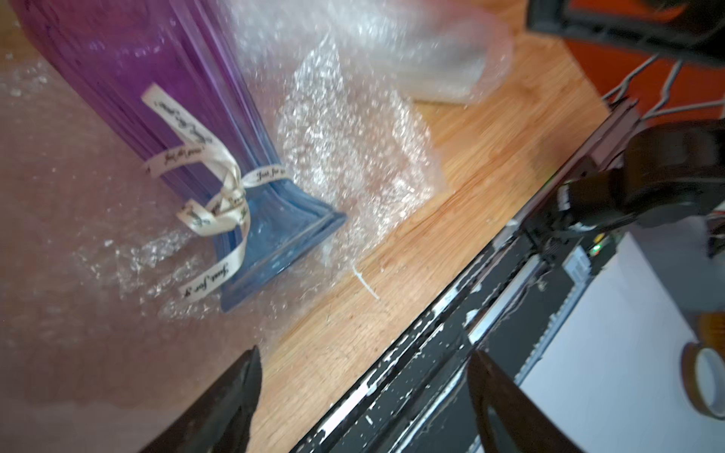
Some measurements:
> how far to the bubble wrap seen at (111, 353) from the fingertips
200mm
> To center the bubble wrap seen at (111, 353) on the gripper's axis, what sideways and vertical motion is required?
178mm to the left, 70mm down
